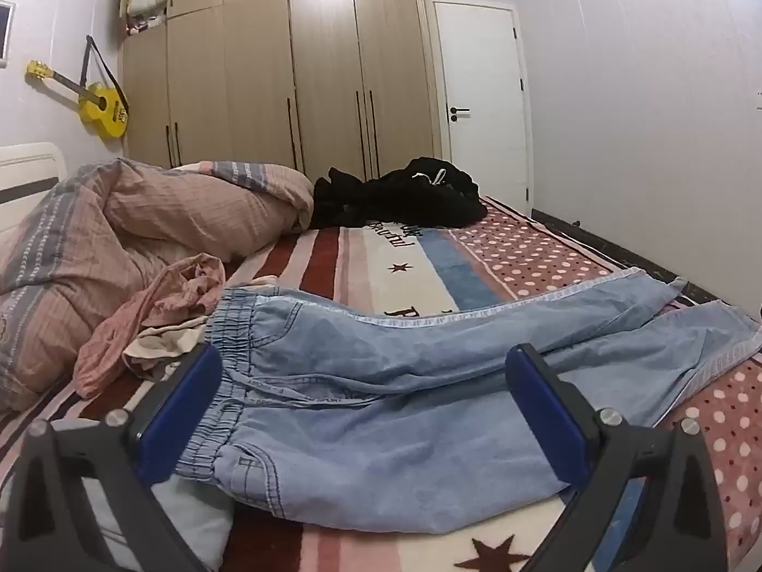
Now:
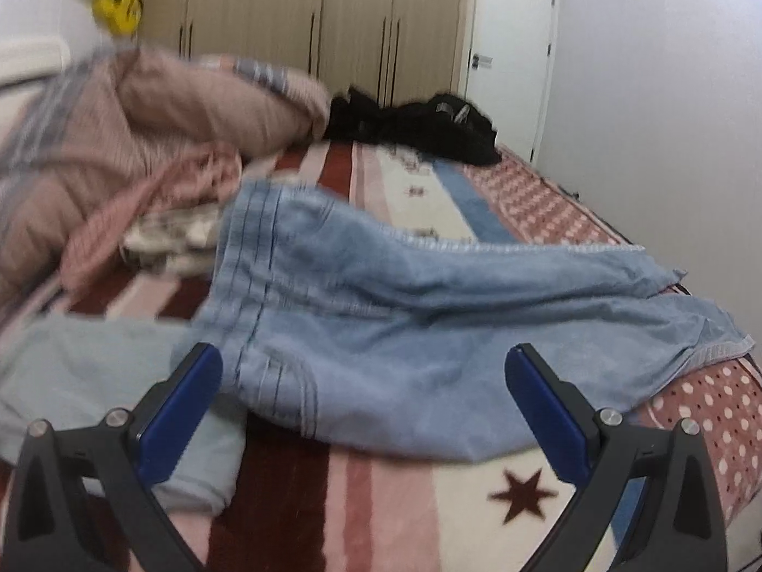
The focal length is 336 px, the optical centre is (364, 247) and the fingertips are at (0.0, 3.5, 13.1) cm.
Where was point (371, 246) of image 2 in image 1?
[339, 340]
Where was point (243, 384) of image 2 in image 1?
[218, 477]
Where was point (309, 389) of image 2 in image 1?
[272, 481]
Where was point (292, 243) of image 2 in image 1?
[267, 346]
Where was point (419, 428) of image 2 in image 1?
[378, 509]
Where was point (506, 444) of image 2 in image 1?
[473, 516]
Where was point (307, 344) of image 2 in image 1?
[280, 438]
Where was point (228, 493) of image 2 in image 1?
[216, 564]
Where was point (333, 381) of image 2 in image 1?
[297, 471]
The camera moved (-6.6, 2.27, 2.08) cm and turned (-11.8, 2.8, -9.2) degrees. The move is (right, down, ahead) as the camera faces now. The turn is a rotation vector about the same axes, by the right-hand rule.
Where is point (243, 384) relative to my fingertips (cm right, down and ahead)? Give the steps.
In image 1: (218, 477)
Lens distortion: too large to triangulate
Estimated depth ≈ 19.6 cm
Right of the camera ≈ -7.9 cm
Down from the camera ≈ 8.9 cm
From the fingertips = (right, down, depth) - fingertips = (-7.9, 8.9, 19.6) - (0.0, 3.5, 13.1) = (-7.9, 5.4, 6.5) cm
Is that point where the fingertips would close? no
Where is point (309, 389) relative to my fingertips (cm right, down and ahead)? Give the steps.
In image 1: (272, 481)
Lens distortion: too large to triangulate
Estimated depth ≈ 20.2 cm
Right of the camera ≈ -3.6 cm
Down from the camera ≈ 9.2 cm
From the fingertips = (right, down, depth) - fingertips = (-3.6, 9.2, 20.2) - (0.0, 3.5, 13.1) = (-3.6, 5.7, 7.1) cm
Is that point where the fingertips would close? no
